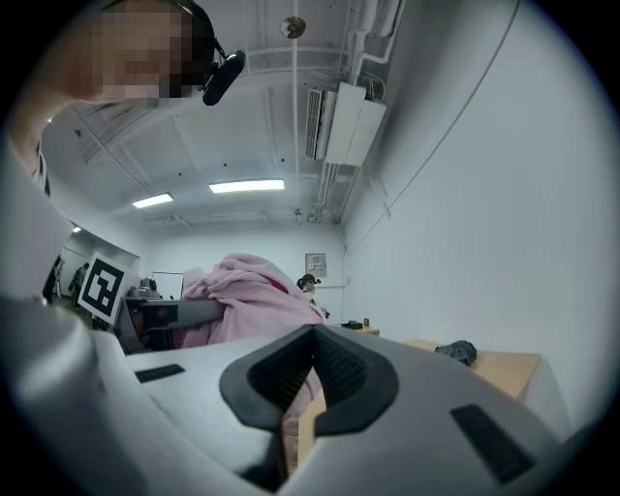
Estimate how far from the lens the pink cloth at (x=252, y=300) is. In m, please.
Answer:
0.16
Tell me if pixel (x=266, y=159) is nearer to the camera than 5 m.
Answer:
Yep
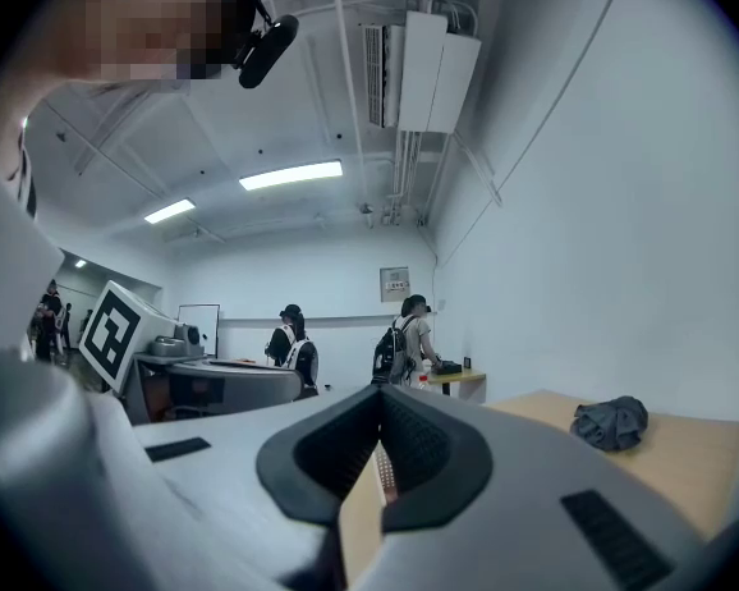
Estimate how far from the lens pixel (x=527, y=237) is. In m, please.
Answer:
0.99
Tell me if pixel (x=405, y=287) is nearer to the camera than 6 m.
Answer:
Yep
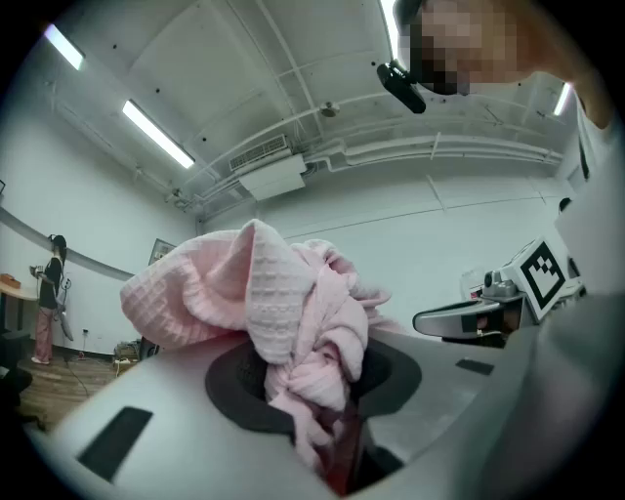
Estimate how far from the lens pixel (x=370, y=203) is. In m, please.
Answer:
1.93
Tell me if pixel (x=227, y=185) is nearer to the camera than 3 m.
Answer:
Yep
